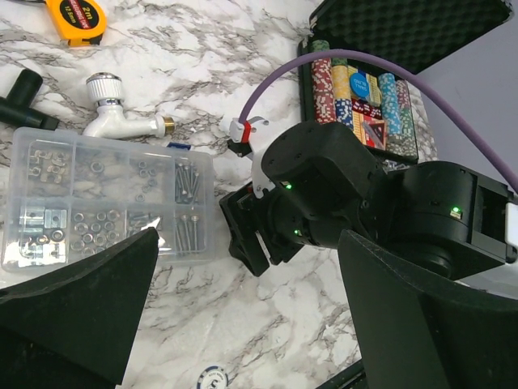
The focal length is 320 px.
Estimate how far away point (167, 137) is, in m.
0.416
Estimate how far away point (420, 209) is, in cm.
22.0
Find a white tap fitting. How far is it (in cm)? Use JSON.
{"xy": [110, 125], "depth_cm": 35.7}
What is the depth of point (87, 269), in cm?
9.5
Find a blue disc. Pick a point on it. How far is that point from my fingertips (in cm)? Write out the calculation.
Where the fingertips would meet: at (247, 238), depth ≈ 14.9 cm
Blue disc: at (358, 81), depth ≈ 61.0 cm
Ahead = object depth − fingertip depth = 61.0 − 14.9 = 46.1 cm
Right of the fingertips ≈ 19.5 cm
Down from the fingertips ≈ -24.4 cm
Total distance = √(ahead² + right² + down²) = √(46.1² + 19.5² + (-24.4)²) = 55.7 cm
